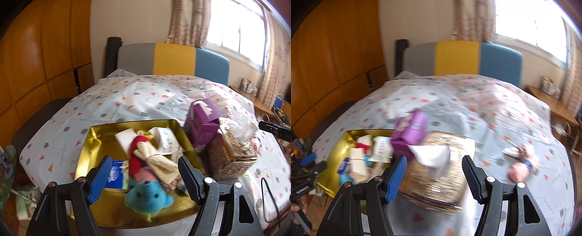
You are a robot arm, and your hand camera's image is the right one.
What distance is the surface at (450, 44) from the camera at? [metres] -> 0.761 m
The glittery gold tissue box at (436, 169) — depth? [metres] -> 0.182 m
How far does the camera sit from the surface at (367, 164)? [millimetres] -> 278 mm
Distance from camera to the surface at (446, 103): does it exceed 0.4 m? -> yes
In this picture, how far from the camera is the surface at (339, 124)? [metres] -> 0.521 m
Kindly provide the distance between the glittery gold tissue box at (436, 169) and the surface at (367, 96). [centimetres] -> 91.8 cm
